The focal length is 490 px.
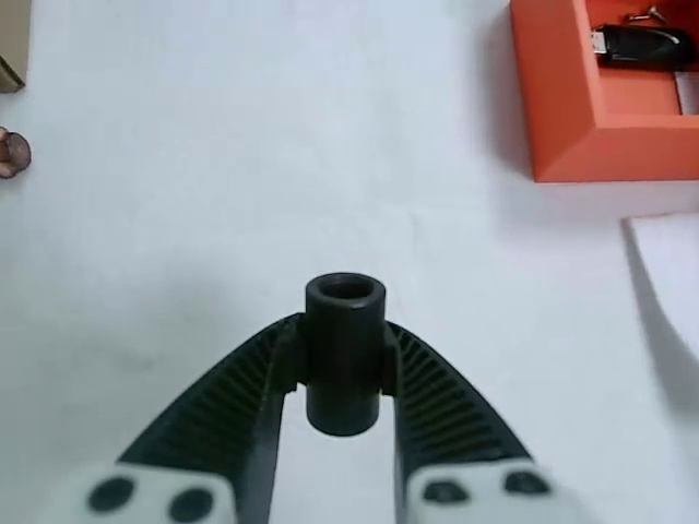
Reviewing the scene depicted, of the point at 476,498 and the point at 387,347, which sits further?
the point at 387,347

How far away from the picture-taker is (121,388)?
18.9 centimetres

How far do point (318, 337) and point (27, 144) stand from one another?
0.548 feet

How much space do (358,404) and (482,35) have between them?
0.653 feet

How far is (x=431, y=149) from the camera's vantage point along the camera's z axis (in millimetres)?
227

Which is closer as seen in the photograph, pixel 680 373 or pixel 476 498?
pixel 476 498

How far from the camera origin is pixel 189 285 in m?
0.20

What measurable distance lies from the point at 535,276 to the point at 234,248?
130 mm

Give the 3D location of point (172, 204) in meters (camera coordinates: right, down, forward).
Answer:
(-0.080, -0.025, 0.210)

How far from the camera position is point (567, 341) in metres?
0.21

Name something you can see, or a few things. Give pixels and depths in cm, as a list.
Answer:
- short black cylindrical sleeve [344, 361]: 12.5 cm

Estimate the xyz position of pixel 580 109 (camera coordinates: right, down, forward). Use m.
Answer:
(0.087, -0.060, 0.195)

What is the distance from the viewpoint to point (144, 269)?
202mm

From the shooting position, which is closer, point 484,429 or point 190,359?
point 484,429

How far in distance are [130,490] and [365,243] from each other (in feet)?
0.49

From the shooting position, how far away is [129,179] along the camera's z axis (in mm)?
212

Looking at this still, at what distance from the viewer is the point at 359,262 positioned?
21.0 cm

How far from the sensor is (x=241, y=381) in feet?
0.35
